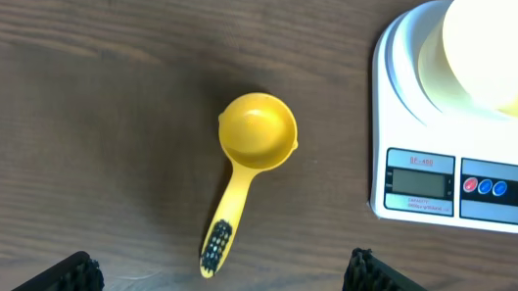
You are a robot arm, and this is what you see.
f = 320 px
Which direction and how far sideways to align the fingertips with the white scale at (452, 172)? Reply in plain English.
About 20.7 cm to the right, I think.
Which direction and how far sideways to align the fingertips with the yellow scoop at (257, 120)? Reply in plain English.
About 2.8 cm to the right, I think.
How much reach is still needed along the approach axis to get level with the white scale at (452, 172)? Reply in plain English.
18.2 cm or so.
How far does the hand have to reach forward to get level with the yellow scoop at (257, 120)? Reply in plain English.
20.3 cm.
